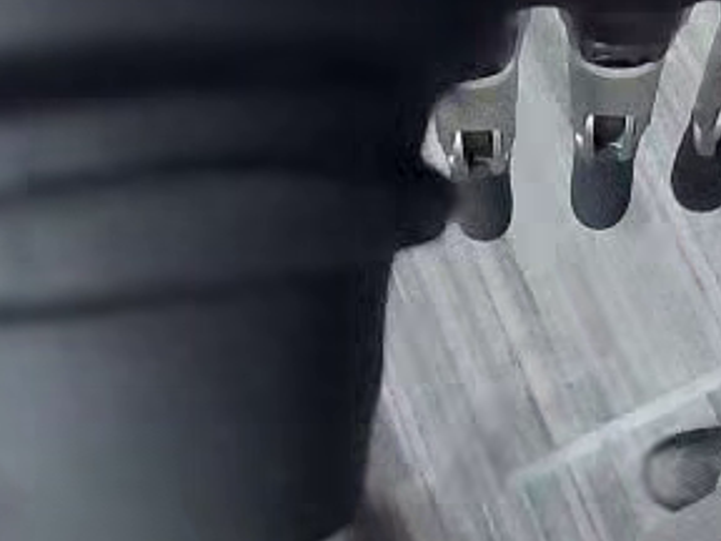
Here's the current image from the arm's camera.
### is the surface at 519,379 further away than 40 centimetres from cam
Yep

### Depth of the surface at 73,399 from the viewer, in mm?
57 millimetres from the camera.

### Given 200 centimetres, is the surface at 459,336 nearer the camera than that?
Yep

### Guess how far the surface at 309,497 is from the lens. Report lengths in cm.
Approximately 6.2 centimetres.

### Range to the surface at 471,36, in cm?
It's about 6.6 centimetres away.

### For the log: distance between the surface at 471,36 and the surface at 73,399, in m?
~0.042 metres

